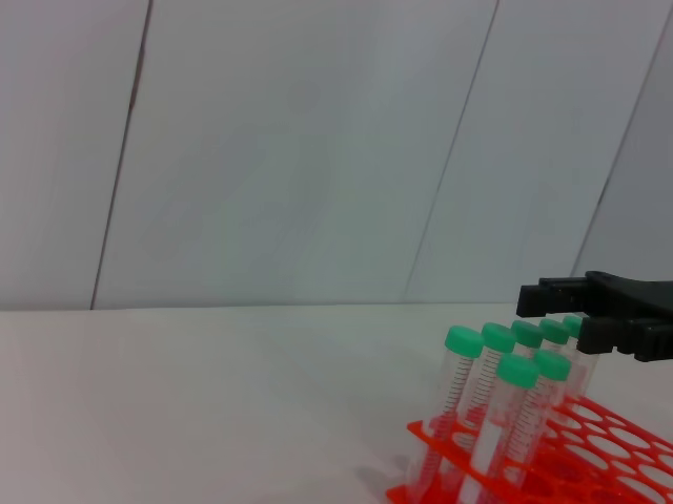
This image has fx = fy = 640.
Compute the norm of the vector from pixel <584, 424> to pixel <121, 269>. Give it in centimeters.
38.6

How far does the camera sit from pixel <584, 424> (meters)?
0.451

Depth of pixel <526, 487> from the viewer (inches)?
14.1

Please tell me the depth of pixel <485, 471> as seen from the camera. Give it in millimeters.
347

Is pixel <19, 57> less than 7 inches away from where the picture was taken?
No

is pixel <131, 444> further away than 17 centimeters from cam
Yes

